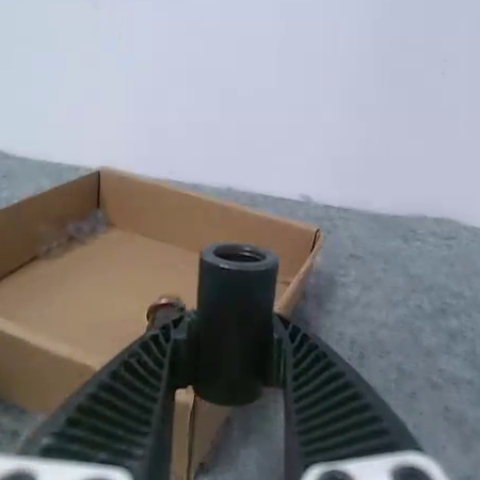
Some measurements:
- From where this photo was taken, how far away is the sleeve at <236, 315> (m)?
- about 0.113 meters
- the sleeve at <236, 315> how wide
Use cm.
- about 1.9 centimeters
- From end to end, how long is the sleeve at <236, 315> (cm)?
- about 4.0 centimeters
